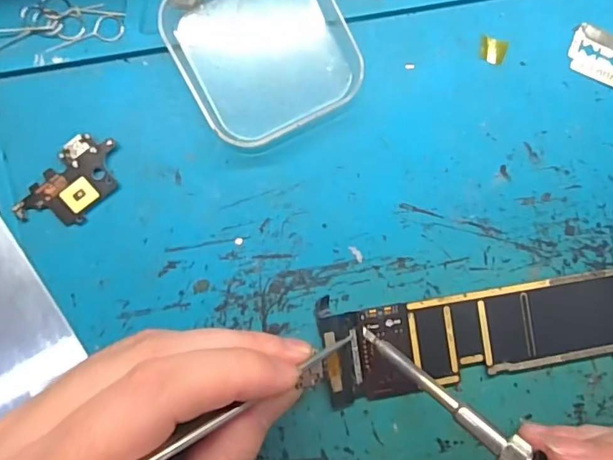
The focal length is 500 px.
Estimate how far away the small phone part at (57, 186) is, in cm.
18.9
